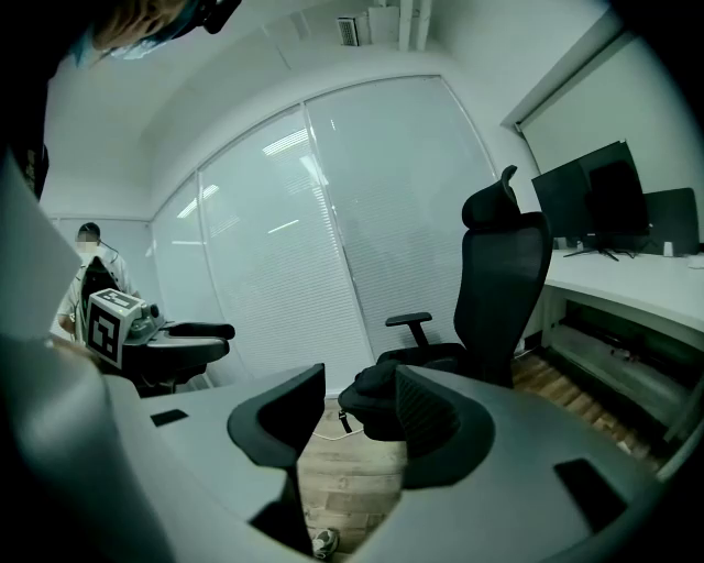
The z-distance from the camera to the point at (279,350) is 1.25 metres.
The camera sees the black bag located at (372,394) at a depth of 0.32 metres.
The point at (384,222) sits 1.05 metres from the camera.
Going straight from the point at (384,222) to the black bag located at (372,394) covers 0.98 metres.
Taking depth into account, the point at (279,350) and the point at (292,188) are 1.27 metres apart.
